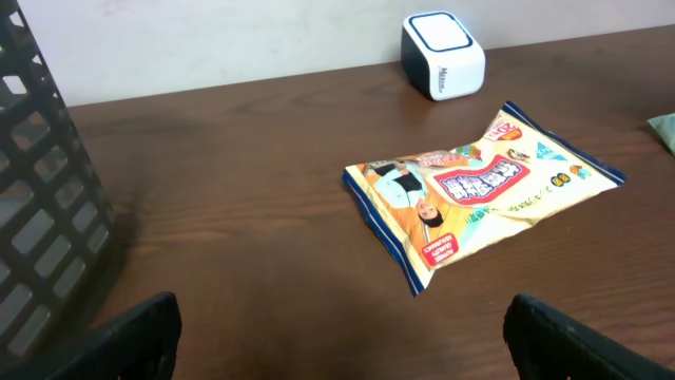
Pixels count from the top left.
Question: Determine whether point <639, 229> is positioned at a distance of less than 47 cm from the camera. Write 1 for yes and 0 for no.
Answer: 1

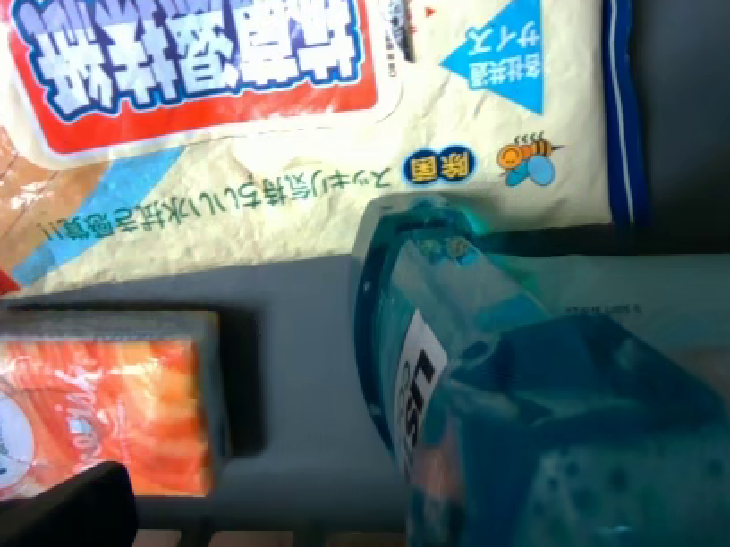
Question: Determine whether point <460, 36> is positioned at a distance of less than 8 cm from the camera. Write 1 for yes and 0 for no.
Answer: 0

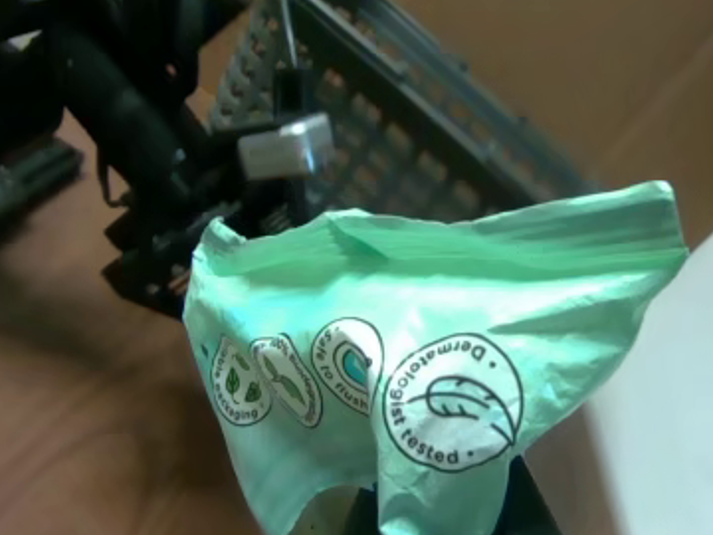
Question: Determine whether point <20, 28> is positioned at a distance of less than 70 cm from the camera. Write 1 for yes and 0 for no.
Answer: 1

